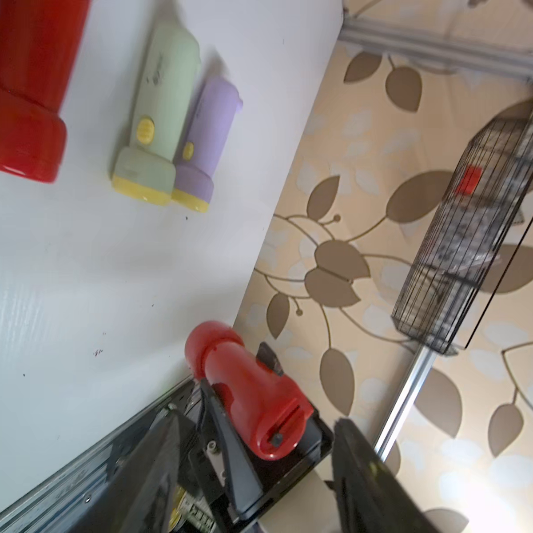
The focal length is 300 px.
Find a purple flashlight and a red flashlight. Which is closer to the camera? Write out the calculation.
Purple flashlight: pixel (220, 102), depth ≈ 28.8 cm
Red flashlight: pixel (211, 352), depth ≈ 22.8 cm
Depths: 22.8 < 28.8
Closer to the camera: red flashlight
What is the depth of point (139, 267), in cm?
31.6
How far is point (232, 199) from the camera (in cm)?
45.0
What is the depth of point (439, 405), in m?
0.645
